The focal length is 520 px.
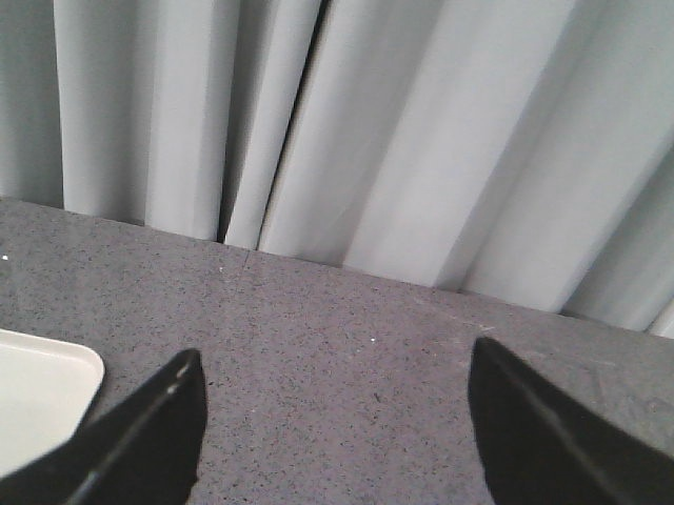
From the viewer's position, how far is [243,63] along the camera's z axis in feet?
1.791

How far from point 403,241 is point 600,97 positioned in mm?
268

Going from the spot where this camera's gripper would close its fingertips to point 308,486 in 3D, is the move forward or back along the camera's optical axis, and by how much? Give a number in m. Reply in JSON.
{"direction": "forward", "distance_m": 0.311}

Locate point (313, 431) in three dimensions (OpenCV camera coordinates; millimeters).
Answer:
(-19, 173, 469)

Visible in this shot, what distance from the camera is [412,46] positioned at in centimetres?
53.7

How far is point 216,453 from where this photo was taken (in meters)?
0.432

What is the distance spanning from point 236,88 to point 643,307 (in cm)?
58.6

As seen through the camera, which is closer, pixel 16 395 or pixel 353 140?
pixel 16 395

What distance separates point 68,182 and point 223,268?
0.689 ft

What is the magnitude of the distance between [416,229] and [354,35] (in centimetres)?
24.7

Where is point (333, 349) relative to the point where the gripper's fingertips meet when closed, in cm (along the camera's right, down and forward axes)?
(-0.4, 8.5, 43.6)

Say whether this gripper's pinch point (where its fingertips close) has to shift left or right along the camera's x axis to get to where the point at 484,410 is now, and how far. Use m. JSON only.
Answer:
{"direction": "right", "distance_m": 0.027}

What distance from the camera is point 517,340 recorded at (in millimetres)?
631

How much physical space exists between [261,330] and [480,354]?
0.464 metres

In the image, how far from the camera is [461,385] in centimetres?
55.3

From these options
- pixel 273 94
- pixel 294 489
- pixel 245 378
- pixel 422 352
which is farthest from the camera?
pixel 422 352

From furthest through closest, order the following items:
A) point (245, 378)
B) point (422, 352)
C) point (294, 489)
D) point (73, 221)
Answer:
point (73, 221)
point (422, 352)
point (245, 378)
point (294, 489)

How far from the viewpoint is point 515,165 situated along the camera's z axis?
589 mm

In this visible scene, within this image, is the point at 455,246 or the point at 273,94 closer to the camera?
the point at 273,94

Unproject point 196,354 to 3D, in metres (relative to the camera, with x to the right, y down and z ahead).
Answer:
(-0.028, 0.024, 0.108)

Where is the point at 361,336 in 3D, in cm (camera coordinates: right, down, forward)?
(3.1, 10.7, 57.8)

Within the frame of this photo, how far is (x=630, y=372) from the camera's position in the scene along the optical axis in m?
0.629

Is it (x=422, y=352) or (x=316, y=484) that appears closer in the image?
(x=316, y=484)

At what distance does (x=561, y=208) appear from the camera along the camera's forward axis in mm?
627

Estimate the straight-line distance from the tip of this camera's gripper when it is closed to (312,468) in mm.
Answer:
363

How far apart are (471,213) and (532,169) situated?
0.091 m

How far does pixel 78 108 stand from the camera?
56.2 centimetres
